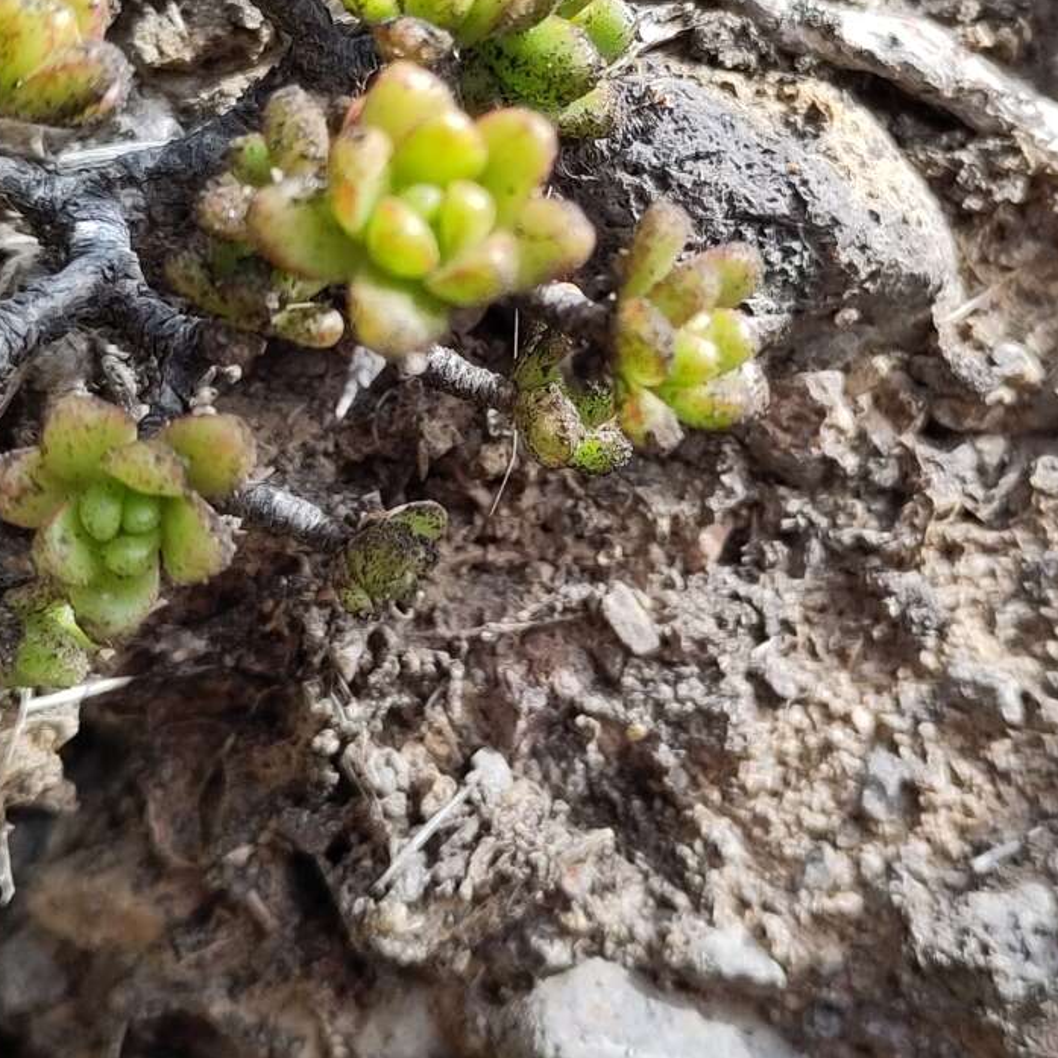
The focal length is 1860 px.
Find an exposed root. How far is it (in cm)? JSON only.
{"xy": [870, 44], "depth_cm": 15.2}
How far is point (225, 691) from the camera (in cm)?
15.0
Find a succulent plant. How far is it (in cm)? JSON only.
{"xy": [81, 237], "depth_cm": 12.6}
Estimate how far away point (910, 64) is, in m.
0.152
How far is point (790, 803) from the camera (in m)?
0.142
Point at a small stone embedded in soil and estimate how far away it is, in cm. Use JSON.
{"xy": [780, 201], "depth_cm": 13.9}
